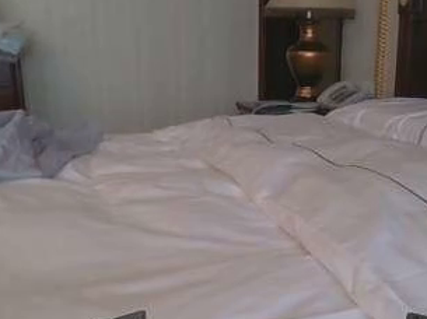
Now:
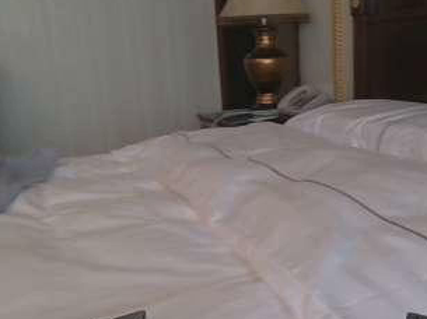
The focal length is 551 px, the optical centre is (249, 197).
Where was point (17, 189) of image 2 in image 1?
[66, 158]
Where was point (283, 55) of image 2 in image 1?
[326, 49]
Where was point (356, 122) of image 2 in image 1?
[397, 118]
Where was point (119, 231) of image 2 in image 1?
[168, 201]
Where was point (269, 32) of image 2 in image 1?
[313, 26]
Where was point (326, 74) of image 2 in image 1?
[368, 71]
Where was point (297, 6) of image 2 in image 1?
[344, 1]
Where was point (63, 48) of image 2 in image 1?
[108, 30]
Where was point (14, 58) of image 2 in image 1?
[60, 36]
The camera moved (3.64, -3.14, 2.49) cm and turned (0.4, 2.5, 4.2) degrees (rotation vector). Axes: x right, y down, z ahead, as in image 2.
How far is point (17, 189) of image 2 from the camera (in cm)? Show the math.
Same point in image 1: (66, 158)
Lens distortion: small
Corrected for the turn = (66, 158) rotated by (-0.4, -2.5, -4.2) degrees = (37, 176)
Parallax in x = 37 - 17 = 20 px
Pixels from centre = 37 - 249 = -212 px
Depth = (focal length * move right - pixels from centre * move ahead) / parallax = (551 * 3.64 - (-212) * 2.49) / 20 = (2005.64 - (-527.88)) / 20 = 2533.52 / 20 = 126.7 cm
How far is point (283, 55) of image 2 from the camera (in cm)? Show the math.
Same point in image 1: (326, 49)
Lens distortion: small
Corrected for the turn = (326, 49) rotated by (-0.4, -2.5, -4.2) degrees = (291, 49)
Parallax in x = 291 - 283 = 8 px, too small to triangulate
Depth by eye: about 260.9 cm
